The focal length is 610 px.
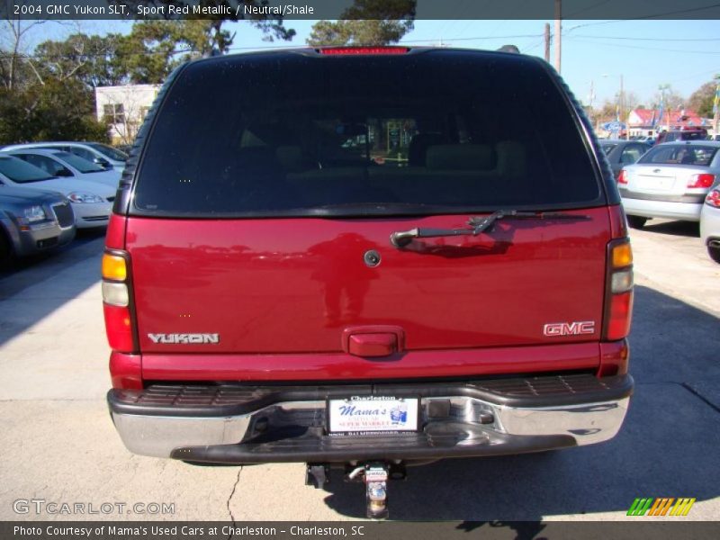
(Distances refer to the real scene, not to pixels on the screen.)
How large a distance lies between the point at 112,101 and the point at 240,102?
40207 mm

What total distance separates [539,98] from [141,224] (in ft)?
5.66

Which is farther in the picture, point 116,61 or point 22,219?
point 116,61

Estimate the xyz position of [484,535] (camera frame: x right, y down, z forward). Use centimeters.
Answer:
(56, 120, 275)

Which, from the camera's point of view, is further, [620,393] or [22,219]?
[22,219]

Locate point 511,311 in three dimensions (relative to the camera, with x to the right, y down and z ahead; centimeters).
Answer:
(59, 16, 237)

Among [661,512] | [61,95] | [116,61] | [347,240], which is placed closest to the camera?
[347,240]

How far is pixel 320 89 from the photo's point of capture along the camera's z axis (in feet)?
8.53

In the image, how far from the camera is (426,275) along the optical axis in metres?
2.31

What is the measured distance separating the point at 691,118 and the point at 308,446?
9046 centimetres

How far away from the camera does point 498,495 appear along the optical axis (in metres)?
3.07

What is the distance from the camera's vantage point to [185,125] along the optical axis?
8.17 feet

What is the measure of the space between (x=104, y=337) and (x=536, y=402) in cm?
438

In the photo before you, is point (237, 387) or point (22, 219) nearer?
point (237, 387)

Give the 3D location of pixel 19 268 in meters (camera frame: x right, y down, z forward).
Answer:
(-4.75, -0.02, 8.45)

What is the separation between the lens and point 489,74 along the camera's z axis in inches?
105

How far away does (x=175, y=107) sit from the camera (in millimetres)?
2527

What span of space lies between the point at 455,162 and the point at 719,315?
4596 mm

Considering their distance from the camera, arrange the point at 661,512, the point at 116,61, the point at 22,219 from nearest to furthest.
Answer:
the point at 661,512 < the point at 22,219 < the point at 116,61

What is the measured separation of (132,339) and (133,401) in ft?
0.79

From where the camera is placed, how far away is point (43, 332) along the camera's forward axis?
5672 mm

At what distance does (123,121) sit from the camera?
124 ft

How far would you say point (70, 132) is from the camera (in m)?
26.2
